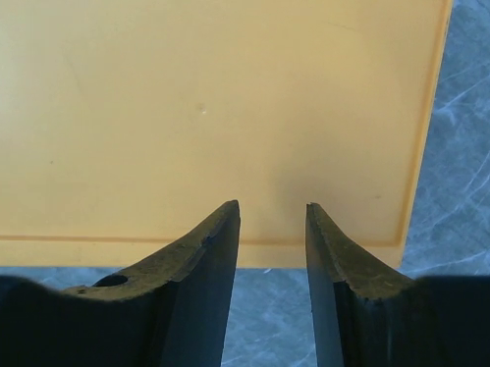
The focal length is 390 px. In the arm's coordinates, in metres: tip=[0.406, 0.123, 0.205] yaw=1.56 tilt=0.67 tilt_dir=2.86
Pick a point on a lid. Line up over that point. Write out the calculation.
Lid: pixel (157, 76)
Where the gripper would land: (256, 179)
Error right in the image ≈ -0.044 m
Error up in the image ≈ 0.051 m
Image right, in the arm's axes = (cos(yaw), sin(yaw)) = (cos(1.56), sin(1.56)) = (0.011, 1.000)
Image up, in the arm's axes = (-sin(yaw), cos(yaw)) = (-1.000, 0.011)
Move = error right × image right + error up × image up = -0.044 × (0.011, 1.000) + 0.051 × (-1.000, 0.011) = (-0.051, -0.043) m
Goal = tip + move = (0.406, 0.123) + (-0.051, -0.043) = (0.355, 0.080) m
Length of the move = √((-0.051)² + (-0.043)²) = 0.067 m
Lined up before the move (within 0.02 m)? 0.067 ≥ 0.02, so no
